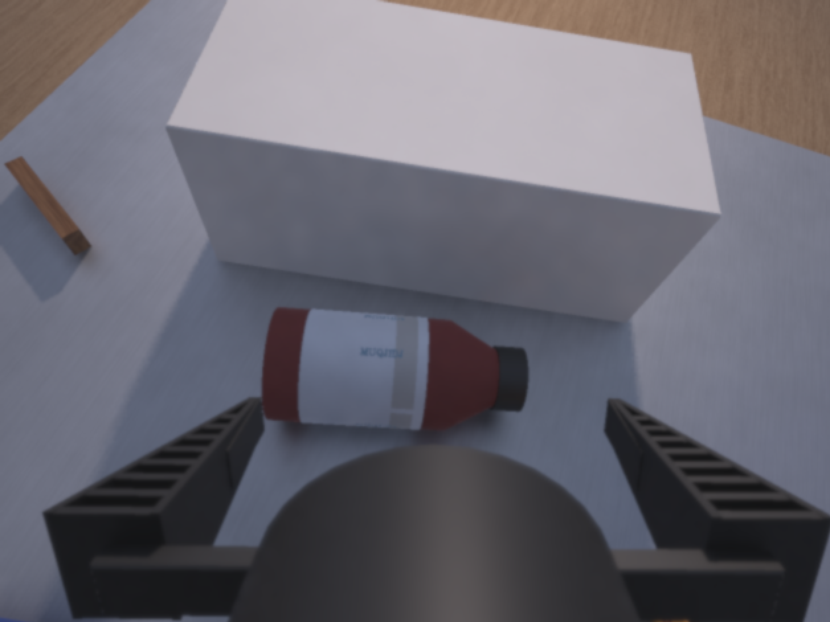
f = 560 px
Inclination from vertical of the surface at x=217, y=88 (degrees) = 90 degrees
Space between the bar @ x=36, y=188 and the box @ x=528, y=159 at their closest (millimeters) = 67 mm
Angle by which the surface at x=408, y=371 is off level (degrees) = 22 degrees
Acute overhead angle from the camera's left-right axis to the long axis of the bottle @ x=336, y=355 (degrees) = 2 degrees
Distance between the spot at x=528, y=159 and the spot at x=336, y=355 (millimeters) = 114 mm
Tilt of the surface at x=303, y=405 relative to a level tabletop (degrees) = 65 degrees
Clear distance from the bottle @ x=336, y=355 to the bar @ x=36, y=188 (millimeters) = 121 mm
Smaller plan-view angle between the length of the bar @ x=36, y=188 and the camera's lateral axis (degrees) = 47 degrees
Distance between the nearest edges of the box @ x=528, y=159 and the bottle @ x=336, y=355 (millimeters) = 33 mm
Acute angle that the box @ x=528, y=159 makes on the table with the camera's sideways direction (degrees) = 7 degrees
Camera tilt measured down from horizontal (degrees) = 60 degrees
